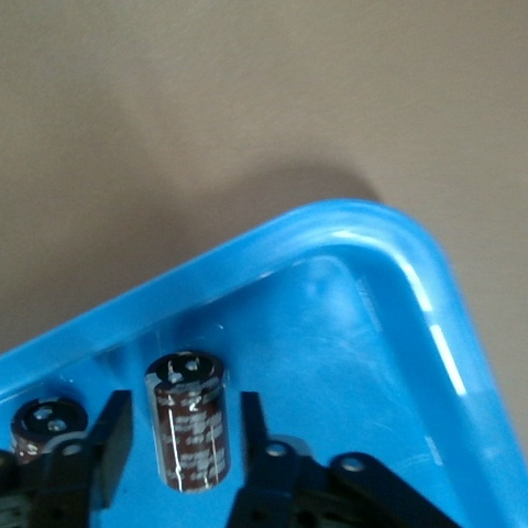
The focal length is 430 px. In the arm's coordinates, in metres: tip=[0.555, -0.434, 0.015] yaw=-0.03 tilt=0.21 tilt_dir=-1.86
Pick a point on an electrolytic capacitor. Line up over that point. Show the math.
Electrolytic capacitor: at (184, 380)
Where the gripper would land: (184, 429)
Gap right in the picture ≈ 0.002 m
Gap up in the picture ≈ 0.026 m
Picture right, in the arm's axes = (cos(yaw), sin(yaw)) = (cos(-0.03), sin(-0.03)) = (1.000, -0.030)
Picture up, in the arm's axes = (-sin(yaw), cos(yaw)) = (0.030, 1.000)
Move = gap right * picture right + gap up * picture up = 0.002 * (1.000, -0.030) + 0.026 * (0.030, 1.000) = (0.003, 0.026) m
Goal = tip + move = (0.555, -0.434) + (0.003, 0.026) = (0.558, -0.408) m
Distance to move = sqrt(0.003^2 + 0.026^2) = 0.026 m
Already lined up (within 0.02 m)? 0.026 >= 0.02, so no
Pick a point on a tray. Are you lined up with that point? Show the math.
Tray: at (331, 312)
Where the gripper would land: (184, 429)
Gap right in the picture ≈ 0.057 m
Gap up in the picture ≈ 0.042 m
Picture right, in the arm's axes = (cos(yaw), sin(yaw)) = (cos(-0.03), sin(-0.03)) = (1.000, -0.030)
Picture up, in the arm's axes = (-sin(yaw), cos(yaw)) = (0.030, 1.000)
Move = gap right * picture right + gap up * picture up = 0.057 * (1.000, -0.030) + 0.042 * (0.030, 1.000) = (0.058, 0.040) m
Goal = tip + move = (0.555, -0.434) + (0.058, 0.040) = (0.613, -0.394) m
Distance to move = sqrt(0.058^2 + 0.040^2) = 0.070 m
Lined up (within 0.02 m)? 0.070 >= 0.02, so no
